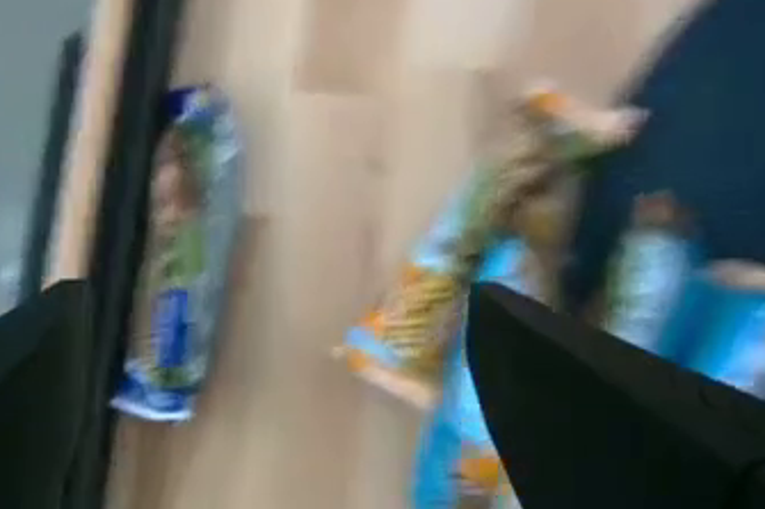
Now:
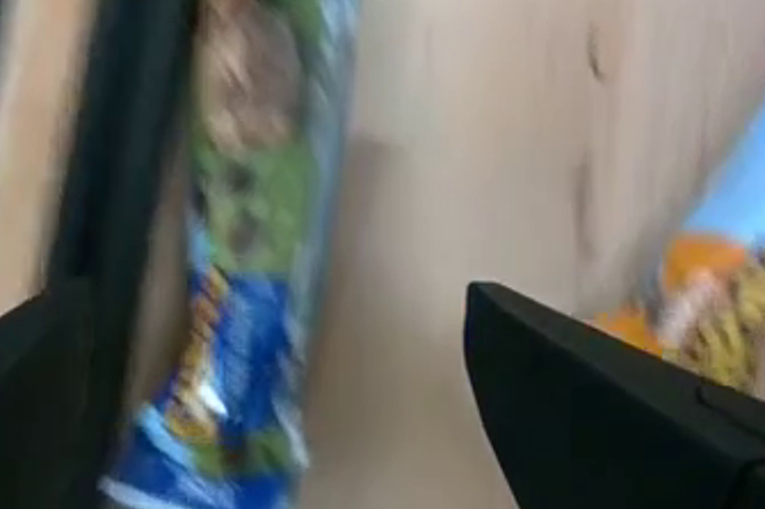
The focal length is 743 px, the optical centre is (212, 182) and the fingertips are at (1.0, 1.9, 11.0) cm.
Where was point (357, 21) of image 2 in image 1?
[244, 151]
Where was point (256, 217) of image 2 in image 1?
[176, 261]
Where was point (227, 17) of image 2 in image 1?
[166, 161]
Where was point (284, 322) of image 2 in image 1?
[187, 312]
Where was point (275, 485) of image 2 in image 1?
[187, 391]
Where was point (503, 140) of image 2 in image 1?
[325, 212]
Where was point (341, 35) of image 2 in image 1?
[230, 162]
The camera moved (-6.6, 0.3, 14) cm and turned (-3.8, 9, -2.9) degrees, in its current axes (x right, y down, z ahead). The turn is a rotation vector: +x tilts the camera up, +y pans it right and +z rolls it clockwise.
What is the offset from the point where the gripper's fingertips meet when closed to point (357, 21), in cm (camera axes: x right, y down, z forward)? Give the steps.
Same point in image 1: (244, 151)
Lens distortion: small
With the camera's turn undone = (244, 151) rotated by (3.8, -9, 2.9) degrees = (130, 100)
Parallax in x = 130 - 357 = -227 px
Pixels from centre = 130 - 212 = -82 px
Depth = (focal length * move right - pixels from centre * move ahead) / parallax = (743 * (-6.6) - (-82) * 14) / (-227) = (-4903.8 - (-1148)) / (-227) = -3755.8 / (-227) = 16.5 cm
Right of the camera = (x - centre x) * depth / focal length = (357 - 212) * 16.5 / 743 = 3.2 cm
Down from the camera = (y - centre y) * depth / focal length = (21 - 182) * 16.5 / 743 = -3.6 cm
Offset = (right, down, depth) - fingertips = (3.2, -3.6, 16.5) - (1.0, 1.9, 11.0) = (2.2, -5.5, 5.5) cm
Is that point where the fingertips would close? no
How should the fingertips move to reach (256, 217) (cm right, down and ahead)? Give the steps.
Same point in image 1: (176, 261)
Lens distortion: small
With the camera's turn undone = (176, 261) rotated by (3.8, -9, 2.9) degrees = (55, 208)
Parallax in x = 55 - 256 = -201 px
Pixels from centre = 55 - 212 = -157 px
Depth = (focal length * move right - pixels from centre * move ahead) / parallax = (743 * (-6.6) - (-157) * 14) / (-201) = (-4903.8 - (-2198)) / (-201) = -2705.8 / (-201) = 13.5 cm
Right of the camera = (x - centre x) * depth / focal length = (256 - 212) * 13.5 / 743 = 0.8 cm
Down from the camera = (y - centre y) * depth / focal length = (217 - 182) * 13.5 / 743 = 0.6 cm
Offset = (right, down, depth) - fingertips = (0.8, 0.6, 13.5) - (1.0, 1.9, 11.0) = (-0.2, -1.3, 2.5) cm
Is that point where the fingertips would close? no
